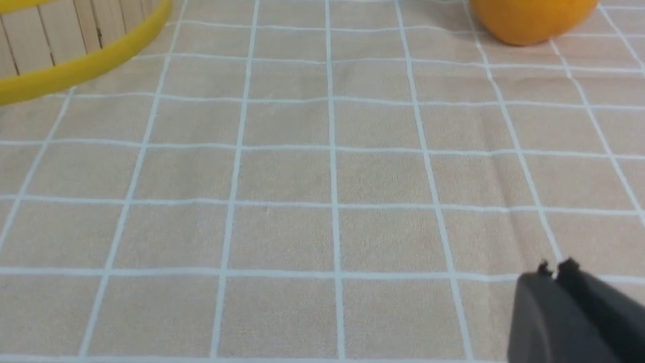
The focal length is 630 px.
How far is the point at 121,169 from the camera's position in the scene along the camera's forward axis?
12.07 inches

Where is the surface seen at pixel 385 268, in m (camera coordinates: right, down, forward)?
(0.027, 0.037, 0.271)

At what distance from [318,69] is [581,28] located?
18.5cm

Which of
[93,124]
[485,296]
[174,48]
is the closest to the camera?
[485,296]

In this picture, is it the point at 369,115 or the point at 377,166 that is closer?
the point at 377,166

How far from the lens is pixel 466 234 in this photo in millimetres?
287

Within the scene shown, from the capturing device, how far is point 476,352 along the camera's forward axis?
24.4cm

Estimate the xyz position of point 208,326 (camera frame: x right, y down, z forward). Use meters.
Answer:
(-0.045, 0.057, 0.246)

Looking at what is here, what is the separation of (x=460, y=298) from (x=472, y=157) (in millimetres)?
91

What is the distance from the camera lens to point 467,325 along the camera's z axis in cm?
25.3

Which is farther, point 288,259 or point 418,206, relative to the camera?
point 418,206

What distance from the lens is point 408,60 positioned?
1.273 feet

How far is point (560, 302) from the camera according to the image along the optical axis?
9.7cm

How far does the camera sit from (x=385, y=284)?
0.265 meters

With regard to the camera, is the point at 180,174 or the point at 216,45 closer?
the point at 180,174

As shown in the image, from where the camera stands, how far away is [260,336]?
244mm

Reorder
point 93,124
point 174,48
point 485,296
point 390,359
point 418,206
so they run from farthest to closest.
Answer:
point 174,48, point 93,124, point 418,206, point 485,296, point 390,359

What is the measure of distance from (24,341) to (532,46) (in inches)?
13.09

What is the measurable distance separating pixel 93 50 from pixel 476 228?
0.751 feet

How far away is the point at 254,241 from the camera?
277mm

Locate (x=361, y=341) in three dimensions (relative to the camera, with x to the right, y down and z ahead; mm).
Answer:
(15, 62, 245)

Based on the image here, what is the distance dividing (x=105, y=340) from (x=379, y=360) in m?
0.104
